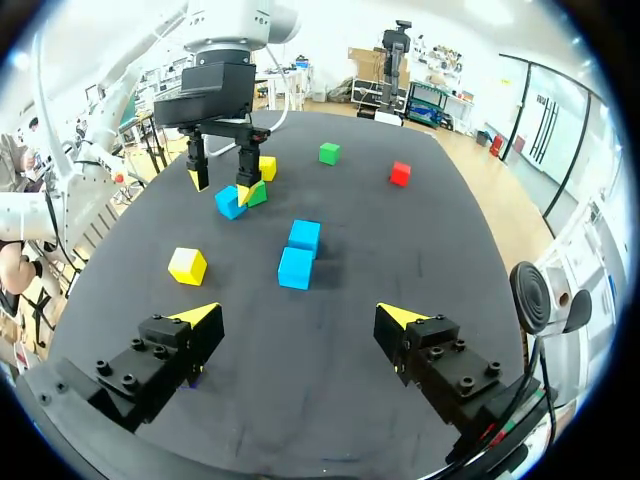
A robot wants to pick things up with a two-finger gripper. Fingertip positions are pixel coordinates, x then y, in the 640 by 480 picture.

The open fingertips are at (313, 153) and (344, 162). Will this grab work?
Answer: Yes

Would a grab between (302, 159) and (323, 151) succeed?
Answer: No

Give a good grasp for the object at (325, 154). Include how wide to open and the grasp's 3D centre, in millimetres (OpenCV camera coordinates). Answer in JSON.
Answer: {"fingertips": [[317, 153], [342, 161]], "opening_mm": 53, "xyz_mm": [45, -143, 383]}

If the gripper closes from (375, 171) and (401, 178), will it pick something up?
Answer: No

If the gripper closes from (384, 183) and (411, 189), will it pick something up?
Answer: No

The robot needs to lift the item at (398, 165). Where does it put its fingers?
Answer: [[385, 173], [411, 182]]

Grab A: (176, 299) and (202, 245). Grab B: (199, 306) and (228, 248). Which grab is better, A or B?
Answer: A

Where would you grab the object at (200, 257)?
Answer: [[165, 295], [219, 248]]

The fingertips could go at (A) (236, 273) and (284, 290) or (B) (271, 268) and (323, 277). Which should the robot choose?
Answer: B

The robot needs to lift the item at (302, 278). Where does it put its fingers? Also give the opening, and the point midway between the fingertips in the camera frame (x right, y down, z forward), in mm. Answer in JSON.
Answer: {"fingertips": [[272, 268], [321, 277]], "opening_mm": 52, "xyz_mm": [-10, 43, 218]}

